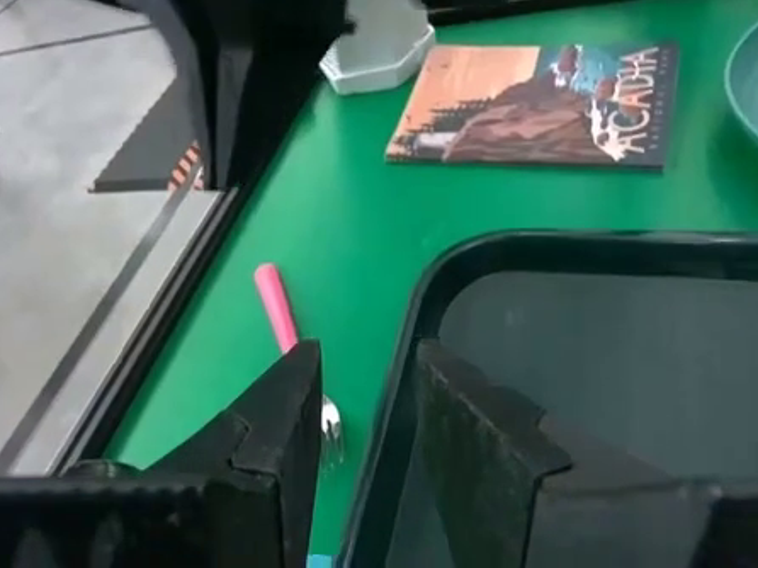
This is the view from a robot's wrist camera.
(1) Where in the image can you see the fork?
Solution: 274,303
